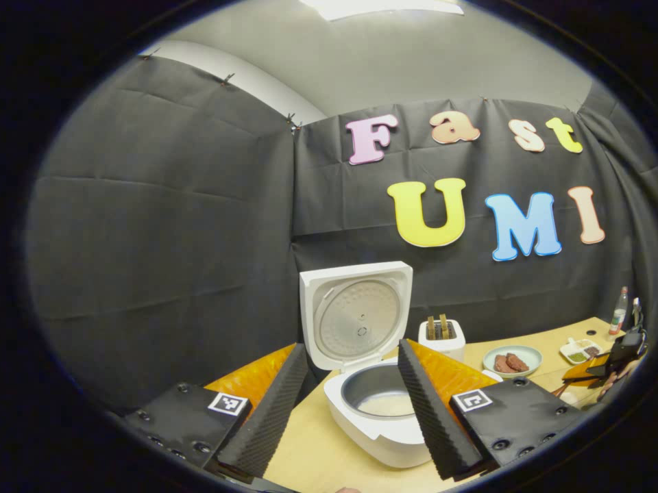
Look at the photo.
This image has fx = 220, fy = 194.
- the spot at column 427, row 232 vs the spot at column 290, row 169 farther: spot at column 290, row 169
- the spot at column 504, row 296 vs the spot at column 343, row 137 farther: spot at column 343, row 137
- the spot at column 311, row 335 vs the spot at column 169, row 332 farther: spot at column 169, row 332
